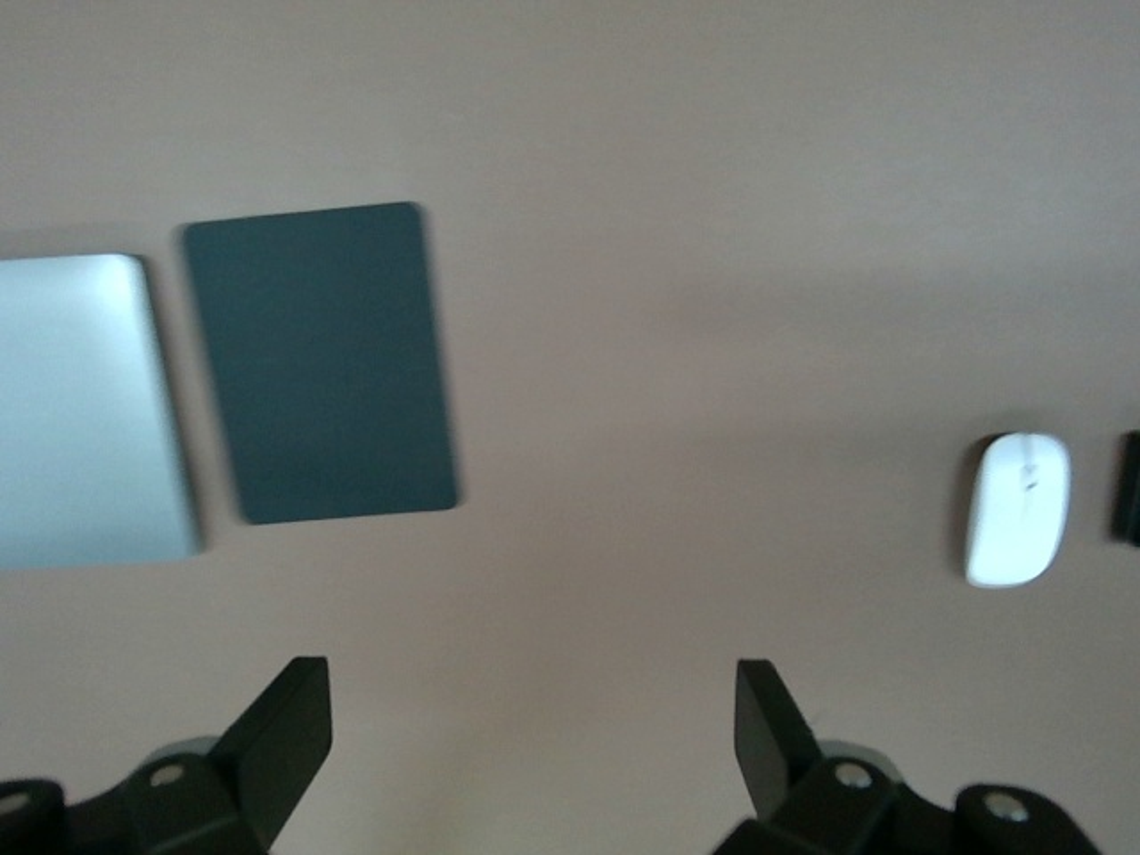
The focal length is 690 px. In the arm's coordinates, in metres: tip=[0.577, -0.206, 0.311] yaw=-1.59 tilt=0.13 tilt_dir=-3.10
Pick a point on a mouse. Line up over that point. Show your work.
Mouse: pixel (1019, 508)
Going straight down, the gripper lands at: (556, 427)
Offset right in the picture ≈ 0.315 m
Offset up in the picture ≈ -0.058 m
Picture right, in the arm's axes = (cos(yaw), sin(yaw)) = (cos(-1.59), sin(-1.59)) = (-0.019, -1.000)
Picture up, in the arm's axes = (-sin(yaw), cos(yaw)) = (1.000, -0.019)
Move = offset right · picture right + offset up · picture up = 0.315 · (-0.019, -1.000) + (-0.058) · (1.000, -0.019) = (-0.064, -0.314) m
Goal = tip + move = (0.577, -0.206) + (-0.064, -0.314) = (0.513, -0.520) m
Distance to move = √((-0.064)² + (-0.314)²) = 0.320 m
Lined up already (within 0.02 m)? 0.320 ≥ 0.02, so no
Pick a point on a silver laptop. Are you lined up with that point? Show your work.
Silver laptop: pixel (93, 480)
Going straight down, the gripper lands at: (556, 427)
Offset right in the picture ≈ -0.321 m
Offset up in the picture ≈ -0.028 m
Picture right, in the arm's axes = (cos(yaw), sin(yaw)) = (cos(-1.59), sin(-1.59)) = (-0.019, -1.000)
Picture up, in the arm's axes = (-sin(yaw), cos(yaw)) = (1.000, -0.019)
Move = offset right · picture right + offset up · picture up = -0.321 · (-0.019, -1.000) + (-0.028) · (1.000, -0.019) = (-0.022, 0.322) m
Goal = tip + move = (0.577, -0.206) + (-0.022, 0.322) = (0.555, 0.116) m
Distance to move = √((-0.022)² + 0.322²) = 0.323 m
Lined up (within 0.02 m)? 0.323 ≥ 0.02, so no
